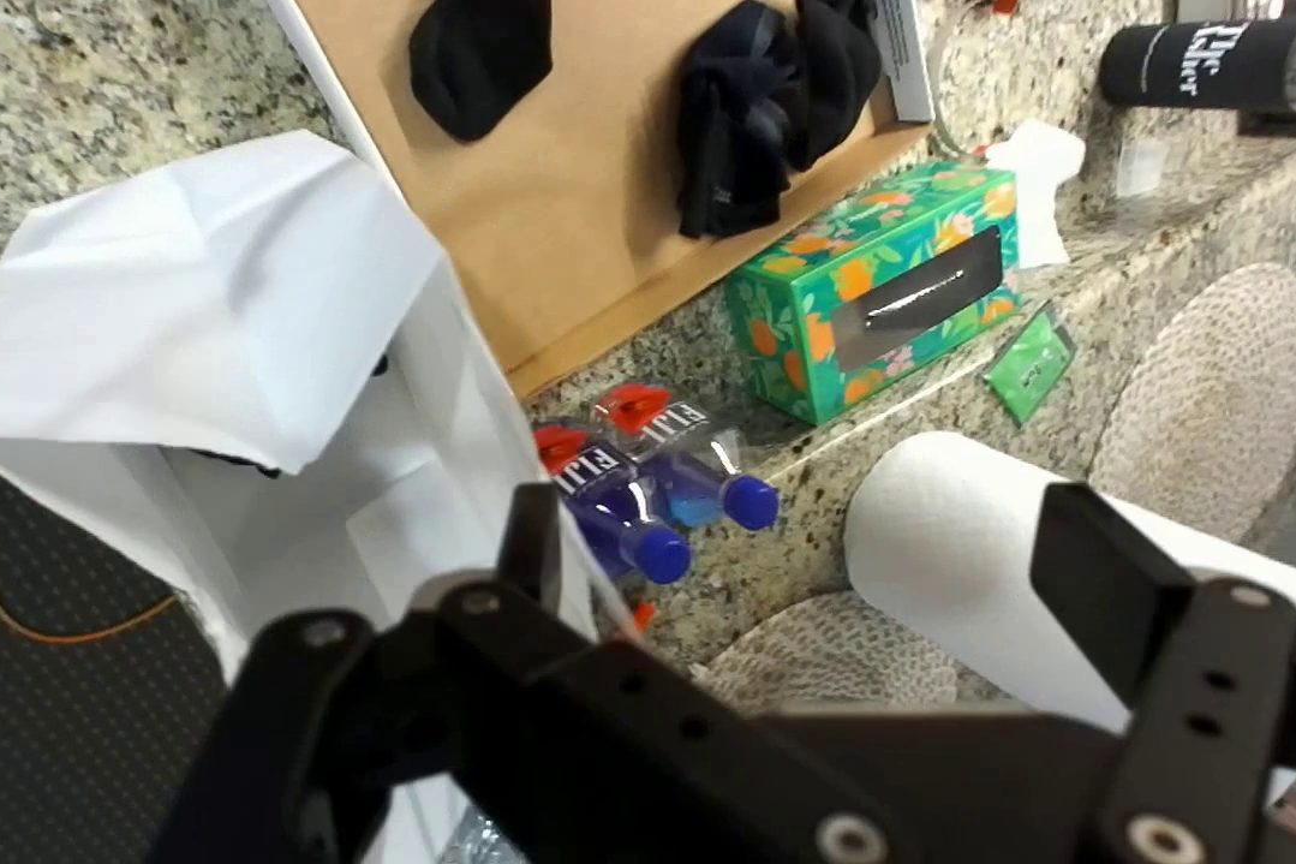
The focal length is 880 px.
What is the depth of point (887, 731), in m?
0.094
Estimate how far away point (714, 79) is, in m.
0.588
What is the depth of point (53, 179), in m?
0.453
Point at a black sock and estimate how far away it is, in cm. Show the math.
Pixel: (482, 63)
Edges: (411, 70), (549, 70)
Size in the image = 549 - 411 = 138 px
Actual size ≈ 8.4 cm
Depth = focal length · actual size / size in the image = 880 · 8.4 / 138 = 53.6 cm
